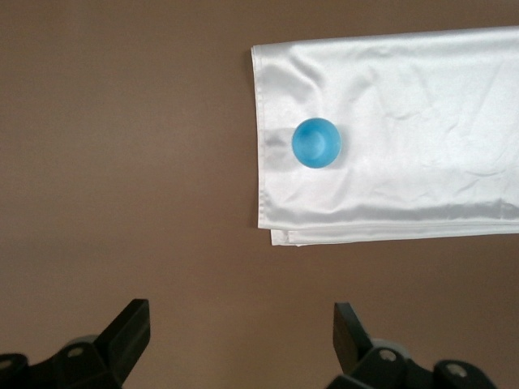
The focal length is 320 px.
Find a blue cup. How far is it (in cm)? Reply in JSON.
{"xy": [316, 139], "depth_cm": 46.3}
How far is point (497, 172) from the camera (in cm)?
55.0
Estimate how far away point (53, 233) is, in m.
0.588
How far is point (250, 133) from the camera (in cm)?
55.5
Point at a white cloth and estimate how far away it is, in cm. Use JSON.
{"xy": [422, 105], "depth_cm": 54.0}
